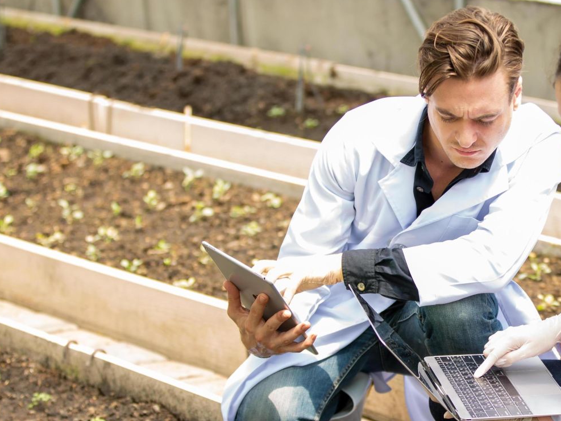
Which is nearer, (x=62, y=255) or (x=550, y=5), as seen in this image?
(x=62, y=255)

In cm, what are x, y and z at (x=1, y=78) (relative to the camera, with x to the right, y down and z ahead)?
(-190, -90, 638)

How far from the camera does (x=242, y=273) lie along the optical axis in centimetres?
232

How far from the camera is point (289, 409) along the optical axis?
255 centimetres

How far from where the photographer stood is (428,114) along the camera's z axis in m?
2.44

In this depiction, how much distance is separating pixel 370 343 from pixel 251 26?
5.28 meters

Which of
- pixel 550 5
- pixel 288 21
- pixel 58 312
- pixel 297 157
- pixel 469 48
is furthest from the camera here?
pixel 288 21

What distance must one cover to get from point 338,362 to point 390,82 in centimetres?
377

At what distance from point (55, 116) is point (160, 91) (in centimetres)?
79

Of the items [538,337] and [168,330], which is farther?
[168,330]

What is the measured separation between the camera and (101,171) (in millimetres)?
5131

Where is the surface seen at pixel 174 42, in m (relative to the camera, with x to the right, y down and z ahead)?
(-0.87, -1.38, 7.58)

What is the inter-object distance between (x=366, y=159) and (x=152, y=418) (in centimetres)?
120

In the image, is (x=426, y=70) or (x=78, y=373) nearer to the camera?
(x=426, y=70)

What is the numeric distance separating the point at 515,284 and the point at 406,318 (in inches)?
13.9

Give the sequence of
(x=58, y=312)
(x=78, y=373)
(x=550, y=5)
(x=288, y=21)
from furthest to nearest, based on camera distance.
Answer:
(x=288, y=21) > (x=550, y=5) > (x=58, y=312) > (x=78, y=373)

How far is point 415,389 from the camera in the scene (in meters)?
2.80

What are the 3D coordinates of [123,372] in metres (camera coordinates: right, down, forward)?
(-0.55, 0.57, 3.23)

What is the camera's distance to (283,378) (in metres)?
2.65

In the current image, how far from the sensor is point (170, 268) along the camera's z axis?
403 centimetres

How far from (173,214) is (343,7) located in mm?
3056

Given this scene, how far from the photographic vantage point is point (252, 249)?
13.5ft

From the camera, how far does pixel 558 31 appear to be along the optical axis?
5.93 m
